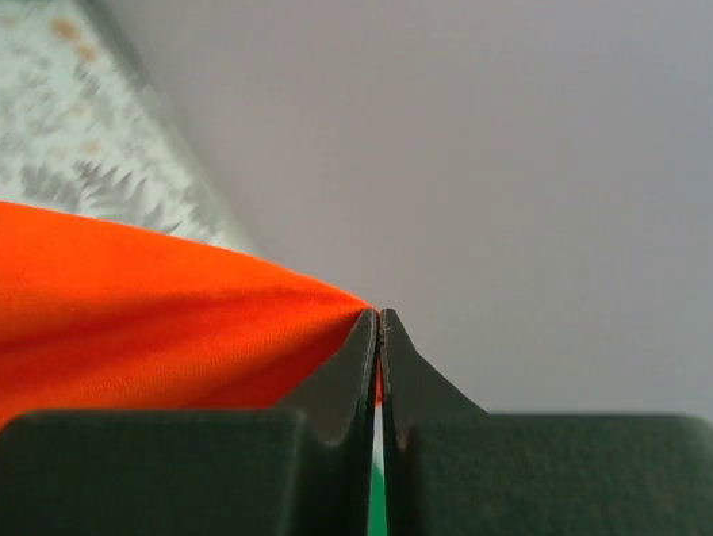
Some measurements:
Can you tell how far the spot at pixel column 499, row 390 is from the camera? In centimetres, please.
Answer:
66.9 centimetres
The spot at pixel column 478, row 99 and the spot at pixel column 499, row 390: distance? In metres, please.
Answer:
0.357 metres
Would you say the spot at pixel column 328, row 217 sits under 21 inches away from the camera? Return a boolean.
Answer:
false
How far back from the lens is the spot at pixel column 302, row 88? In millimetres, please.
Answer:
666 millimetres
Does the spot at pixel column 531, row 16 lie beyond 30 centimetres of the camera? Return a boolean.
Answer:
true
